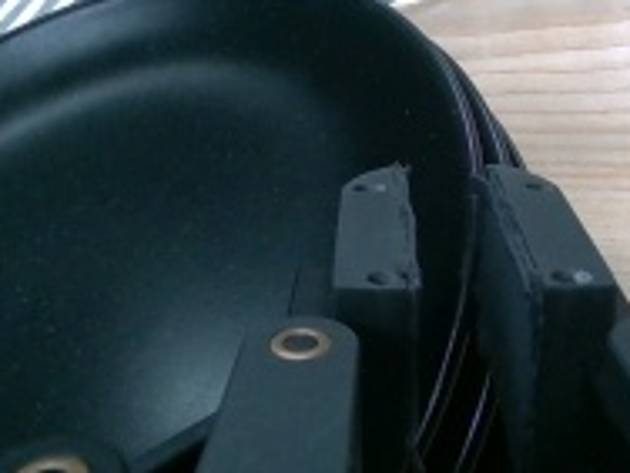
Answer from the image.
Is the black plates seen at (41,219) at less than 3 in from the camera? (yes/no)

No.

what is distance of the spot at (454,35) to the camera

22.8 cm.

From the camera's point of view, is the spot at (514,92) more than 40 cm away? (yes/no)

No.

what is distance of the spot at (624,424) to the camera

6.5 cm.

